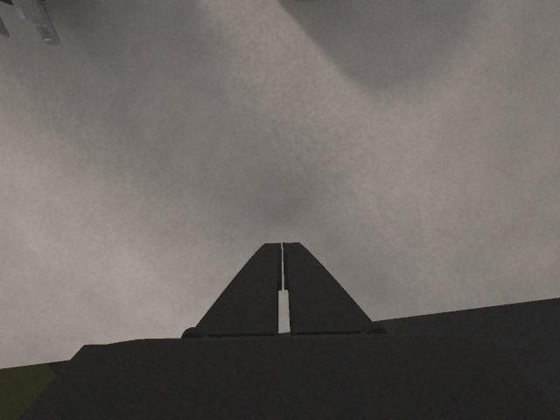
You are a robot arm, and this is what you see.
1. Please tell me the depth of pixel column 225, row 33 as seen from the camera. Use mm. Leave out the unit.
81
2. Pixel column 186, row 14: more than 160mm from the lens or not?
No.
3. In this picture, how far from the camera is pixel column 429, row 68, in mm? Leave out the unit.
85
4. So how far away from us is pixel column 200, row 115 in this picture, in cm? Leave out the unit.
9.1
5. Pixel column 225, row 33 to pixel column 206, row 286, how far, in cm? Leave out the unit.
12.1
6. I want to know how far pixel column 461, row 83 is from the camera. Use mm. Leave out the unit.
87
